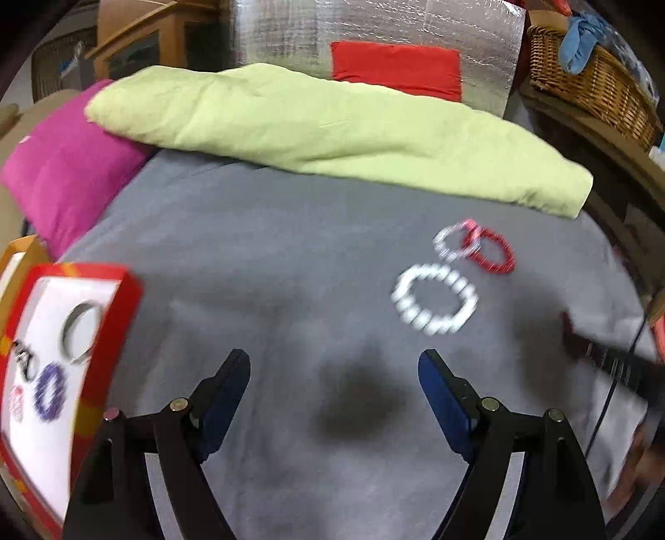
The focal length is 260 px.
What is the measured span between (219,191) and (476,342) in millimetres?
317

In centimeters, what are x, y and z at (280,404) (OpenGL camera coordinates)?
(-3.1, -7.3, -14.1)

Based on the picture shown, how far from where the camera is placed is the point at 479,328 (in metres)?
0.175

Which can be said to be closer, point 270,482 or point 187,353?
point 270,482

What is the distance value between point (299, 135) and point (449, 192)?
0.207 meters

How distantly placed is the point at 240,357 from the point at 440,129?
0.380 m

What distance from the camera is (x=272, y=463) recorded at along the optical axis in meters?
0.116

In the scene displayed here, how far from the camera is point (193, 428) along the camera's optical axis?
0.203 feet

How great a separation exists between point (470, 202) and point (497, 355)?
22.2cm

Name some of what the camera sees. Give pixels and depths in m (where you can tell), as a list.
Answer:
- magenta cushion (62, 175)
- silver bangle (79, 332)
- wicker basket (590, 79)
- folded green blanket (333, 133): 0.271 m
- red-rimmed white tray (125, 308): 0.154 m
- white bracelet (434, 299)

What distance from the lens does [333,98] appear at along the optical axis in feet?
0.894

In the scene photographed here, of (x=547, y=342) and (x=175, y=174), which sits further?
(x=175, y=174)

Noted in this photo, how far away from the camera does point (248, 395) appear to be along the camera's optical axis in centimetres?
14.3

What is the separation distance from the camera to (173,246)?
220 mm

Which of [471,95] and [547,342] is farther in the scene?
[471,95]

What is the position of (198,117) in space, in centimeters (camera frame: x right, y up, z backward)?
(-17.5, 22.0, -24.7)

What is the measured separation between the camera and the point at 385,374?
6.08 inches

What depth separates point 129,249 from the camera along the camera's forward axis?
216 millimetres
